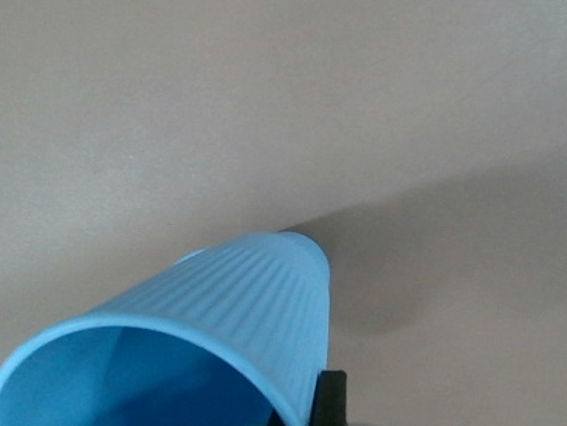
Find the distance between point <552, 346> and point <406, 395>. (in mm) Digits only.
99
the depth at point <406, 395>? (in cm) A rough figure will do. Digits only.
35
